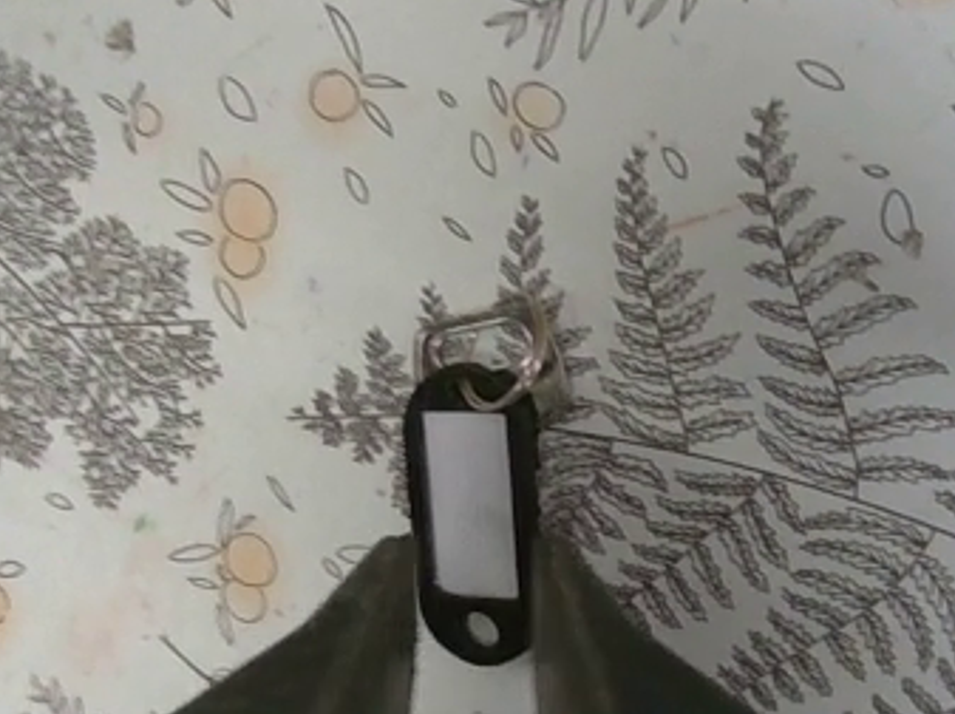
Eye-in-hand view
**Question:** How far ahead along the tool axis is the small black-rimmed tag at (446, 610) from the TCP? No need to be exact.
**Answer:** Approximately 11mm.

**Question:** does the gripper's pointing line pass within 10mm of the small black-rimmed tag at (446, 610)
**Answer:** no

